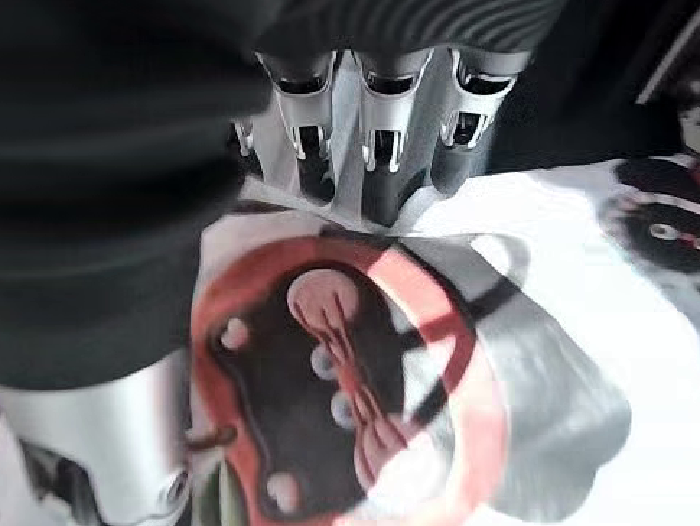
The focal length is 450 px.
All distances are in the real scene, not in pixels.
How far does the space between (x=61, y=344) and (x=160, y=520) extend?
4.3 cm

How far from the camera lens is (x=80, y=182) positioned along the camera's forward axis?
0.164 ft

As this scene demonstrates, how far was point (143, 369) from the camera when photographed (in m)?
0.069

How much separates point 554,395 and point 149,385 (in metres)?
0.108

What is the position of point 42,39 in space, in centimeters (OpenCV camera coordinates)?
(-2.7, -2.0, 4.2)

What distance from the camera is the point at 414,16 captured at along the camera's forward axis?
0.228ft

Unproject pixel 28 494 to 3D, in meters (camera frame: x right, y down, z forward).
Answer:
(-0.078, 0.056, 0.103)

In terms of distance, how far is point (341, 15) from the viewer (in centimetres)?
6.7

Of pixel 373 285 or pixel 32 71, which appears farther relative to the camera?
pixel 373 285

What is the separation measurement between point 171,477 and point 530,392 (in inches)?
3.80

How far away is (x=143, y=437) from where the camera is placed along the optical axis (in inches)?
2.90

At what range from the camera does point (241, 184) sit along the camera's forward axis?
0.211 ft

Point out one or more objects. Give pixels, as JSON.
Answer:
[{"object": "white printed garment", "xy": [585, 434]}]

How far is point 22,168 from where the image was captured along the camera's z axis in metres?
0.046

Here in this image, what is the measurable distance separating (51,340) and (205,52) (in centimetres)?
4.2

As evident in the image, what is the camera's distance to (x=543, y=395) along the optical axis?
128 millimetres

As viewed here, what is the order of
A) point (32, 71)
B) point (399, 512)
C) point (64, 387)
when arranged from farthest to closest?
point (399, 512) > point (64, 387) > point (32, 71)

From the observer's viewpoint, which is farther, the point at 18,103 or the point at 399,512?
the point at 399,512
